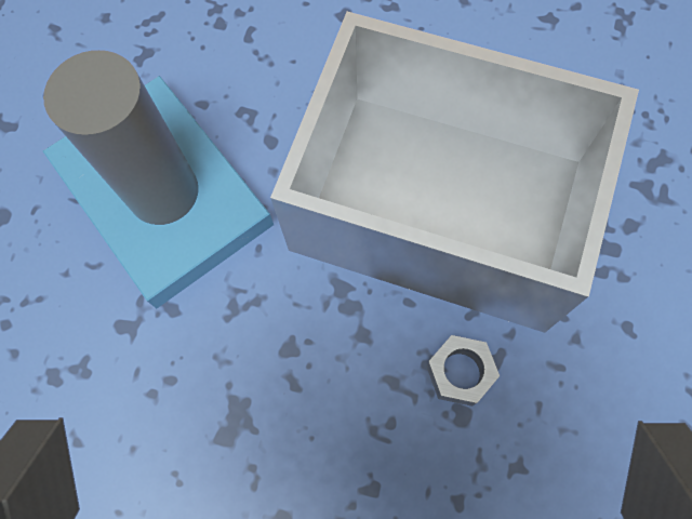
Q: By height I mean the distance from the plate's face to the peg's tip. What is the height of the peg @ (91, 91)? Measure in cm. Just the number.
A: 6
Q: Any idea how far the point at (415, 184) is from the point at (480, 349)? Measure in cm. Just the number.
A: 6
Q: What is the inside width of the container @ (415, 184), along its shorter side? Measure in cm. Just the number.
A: 6
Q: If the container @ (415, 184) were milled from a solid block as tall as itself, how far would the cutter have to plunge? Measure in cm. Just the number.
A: 4
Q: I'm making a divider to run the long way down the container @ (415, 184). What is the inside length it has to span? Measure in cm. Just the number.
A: 8
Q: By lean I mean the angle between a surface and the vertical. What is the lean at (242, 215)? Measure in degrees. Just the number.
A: 90
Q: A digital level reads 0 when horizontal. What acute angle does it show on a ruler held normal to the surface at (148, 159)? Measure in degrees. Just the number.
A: 0
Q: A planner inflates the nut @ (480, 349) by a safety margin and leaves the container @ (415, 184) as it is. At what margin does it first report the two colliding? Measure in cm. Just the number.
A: 1
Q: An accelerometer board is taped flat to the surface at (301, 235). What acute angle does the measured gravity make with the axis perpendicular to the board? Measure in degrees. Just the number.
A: 90
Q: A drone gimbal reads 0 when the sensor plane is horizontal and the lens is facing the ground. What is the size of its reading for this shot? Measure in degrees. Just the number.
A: 18
